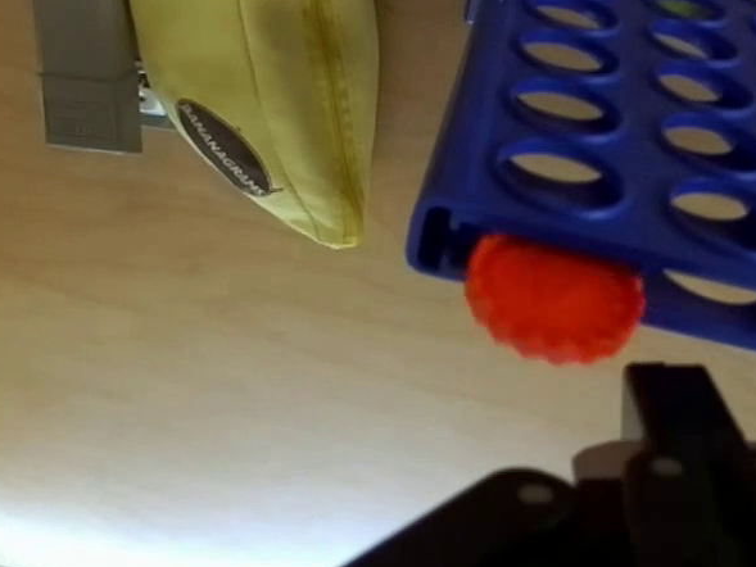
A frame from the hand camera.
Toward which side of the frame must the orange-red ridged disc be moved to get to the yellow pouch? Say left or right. left
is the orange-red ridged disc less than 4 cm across yes
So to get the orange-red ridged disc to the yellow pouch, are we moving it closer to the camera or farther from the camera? farther
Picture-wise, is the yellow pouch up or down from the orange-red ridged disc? up
